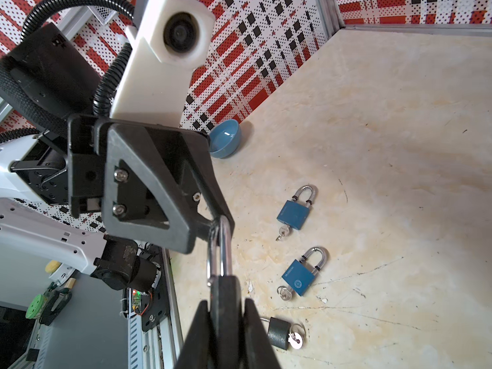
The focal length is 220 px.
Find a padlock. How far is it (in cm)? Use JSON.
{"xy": [298, 276], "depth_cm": 32.7}
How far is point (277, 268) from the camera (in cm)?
36.7
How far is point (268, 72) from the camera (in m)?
0.692
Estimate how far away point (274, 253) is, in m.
0.384
